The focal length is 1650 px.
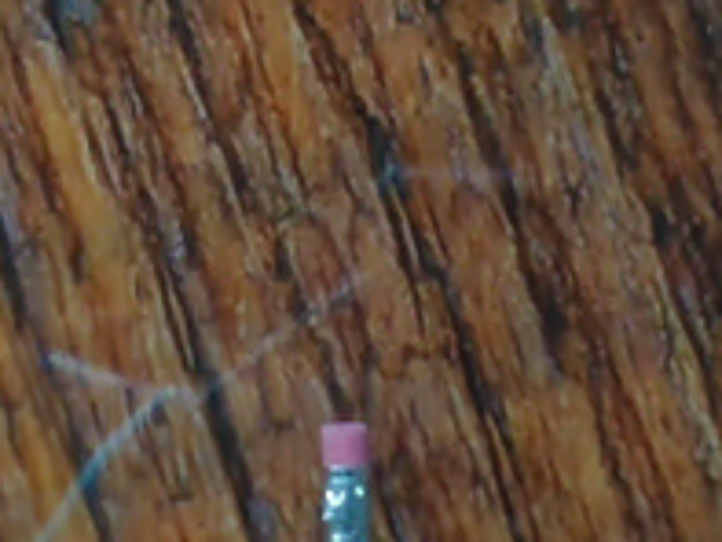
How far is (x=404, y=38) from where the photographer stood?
26.2 centimetres

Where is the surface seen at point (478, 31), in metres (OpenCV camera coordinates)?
(0.019, -0.038, 0.262)

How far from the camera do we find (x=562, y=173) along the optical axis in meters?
0.263

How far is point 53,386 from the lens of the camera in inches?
10.50

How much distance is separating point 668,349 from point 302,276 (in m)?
0.060

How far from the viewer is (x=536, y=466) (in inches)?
10.48

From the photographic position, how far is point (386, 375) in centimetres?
26.6

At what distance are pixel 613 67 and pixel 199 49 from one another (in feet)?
0.216

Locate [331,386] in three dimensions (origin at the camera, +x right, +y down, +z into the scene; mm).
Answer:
(-5, 19, 266)

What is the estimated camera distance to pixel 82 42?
26.3 cm

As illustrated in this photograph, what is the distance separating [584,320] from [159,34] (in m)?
0.082

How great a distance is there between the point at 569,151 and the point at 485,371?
3.8 centimetres

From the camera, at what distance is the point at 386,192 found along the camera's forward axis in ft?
0.866

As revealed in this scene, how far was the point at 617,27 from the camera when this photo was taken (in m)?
0.261

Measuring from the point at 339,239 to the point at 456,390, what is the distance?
0.101 feet

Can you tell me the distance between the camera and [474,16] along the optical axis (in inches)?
10.30

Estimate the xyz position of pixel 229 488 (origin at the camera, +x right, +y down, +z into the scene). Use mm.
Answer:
(-21, 35, 267)

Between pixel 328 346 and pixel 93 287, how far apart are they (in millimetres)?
39
